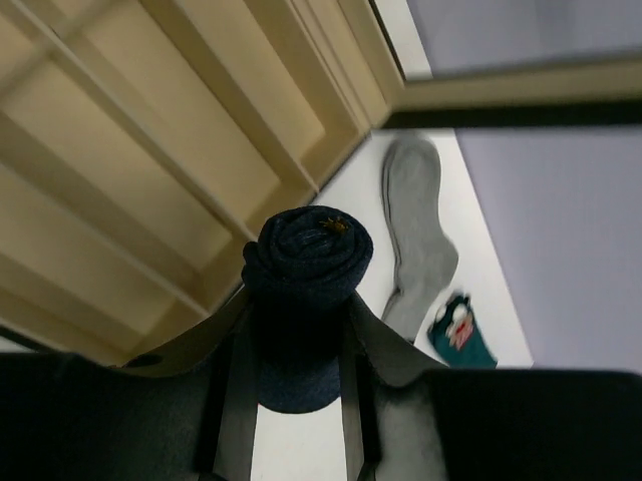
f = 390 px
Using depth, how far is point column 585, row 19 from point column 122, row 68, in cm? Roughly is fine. 30 cm
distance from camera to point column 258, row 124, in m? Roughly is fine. 0.27 m
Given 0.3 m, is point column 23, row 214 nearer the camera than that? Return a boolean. true
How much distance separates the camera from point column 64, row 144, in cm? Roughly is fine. 22 cm
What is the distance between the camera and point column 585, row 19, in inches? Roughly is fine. 11 in
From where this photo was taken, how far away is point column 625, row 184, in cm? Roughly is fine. 35 cm
